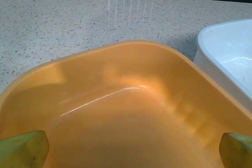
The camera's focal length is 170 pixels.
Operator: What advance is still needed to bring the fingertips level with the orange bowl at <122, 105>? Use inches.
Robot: 3.6 inches in the pointing direction.
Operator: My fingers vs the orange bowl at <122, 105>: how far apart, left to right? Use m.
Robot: For the orange bowl at <122, 105>: 0.013 meters left.
